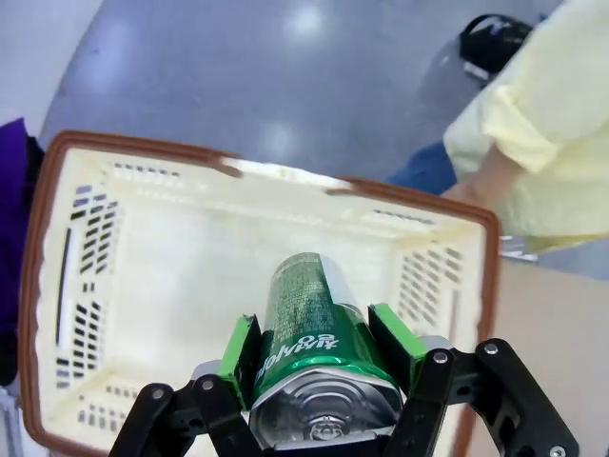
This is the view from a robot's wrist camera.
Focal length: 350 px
### Range to the can at pixel (306, 335), in metres?
0.119 metres

### Does the surface at (66, 286) appear closer to the camera than the surface at (230, 393) in this picture?
no

### Measure how far the can at pixel (306, 335) and the surface at (66, 286) are from each other. I need it in metres.
0.259 metres

